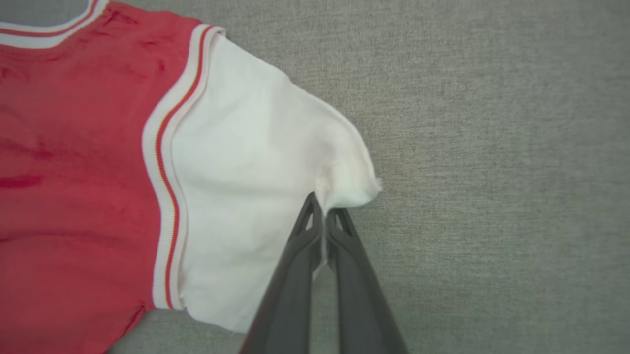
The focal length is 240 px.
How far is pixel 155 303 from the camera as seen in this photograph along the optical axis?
0.132 m

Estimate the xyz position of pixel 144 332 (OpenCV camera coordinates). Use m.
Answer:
(-0.104, 0.096, 0.143)

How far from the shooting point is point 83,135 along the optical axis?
134 millimetres

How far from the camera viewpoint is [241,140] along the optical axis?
0.123 m

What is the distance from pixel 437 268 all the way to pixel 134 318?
0.174m

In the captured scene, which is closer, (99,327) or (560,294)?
(560,294)

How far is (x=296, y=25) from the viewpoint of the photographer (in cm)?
12.9

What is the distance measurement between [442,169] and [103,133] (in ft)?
0.595

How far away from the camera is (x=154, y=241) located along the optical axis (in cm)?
13.0

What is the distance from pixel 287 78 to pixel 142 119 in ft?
0.273

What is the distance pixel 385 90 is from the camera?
0.119m

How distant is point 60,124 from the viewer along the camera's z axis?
137mm

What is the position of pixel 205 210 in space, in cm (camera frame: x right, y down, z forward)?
(-5.8, 1.8, 12.7)

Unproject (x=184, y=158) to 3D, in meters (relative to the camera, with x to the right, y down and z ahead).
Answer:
(-0.068, -0.009, 0.126)

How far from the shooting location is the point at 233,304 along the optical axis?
0.124 m

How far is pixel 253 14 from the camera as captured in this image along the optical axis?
0.134m

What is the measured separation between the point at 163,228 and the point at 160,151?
0.042 m

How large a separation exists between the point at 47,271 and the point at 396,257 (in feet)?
0.681

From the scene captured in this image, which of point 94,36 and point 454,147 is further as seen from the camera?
point 94,36

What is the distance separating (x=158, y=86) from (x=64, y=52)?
0.083 m

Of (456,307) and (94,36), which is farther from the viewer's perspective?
(94,36)
